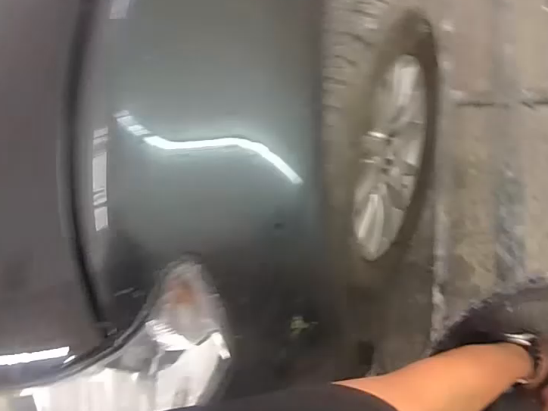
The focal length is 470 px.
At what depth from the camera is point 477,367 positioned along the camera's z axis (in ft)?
1.178

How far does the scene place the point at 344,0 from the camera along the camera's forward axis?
73.5 centimetres

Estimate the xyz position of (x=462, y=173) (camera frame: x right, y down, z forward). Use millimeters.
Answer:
(540, -88, 1259)

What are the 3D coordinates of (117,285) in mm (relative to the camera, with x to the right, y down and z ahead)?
(-139, 70, 386)

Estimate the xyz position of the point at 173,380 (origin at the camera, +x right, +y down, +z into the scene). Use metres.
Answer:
(-0.140, 0.227, 0.569)

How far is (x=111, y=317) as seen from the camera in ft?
1.272

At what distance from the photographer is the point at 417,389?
296 mm

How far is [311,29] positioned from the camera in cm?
47.4

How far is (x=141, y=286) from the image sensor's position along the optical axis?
0.396 meters

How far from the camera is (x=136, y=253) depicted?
394mm

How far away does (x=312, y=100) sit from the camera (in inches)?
18.98

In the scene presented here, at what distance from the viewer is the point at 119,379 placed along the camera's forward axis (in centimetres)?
51.2
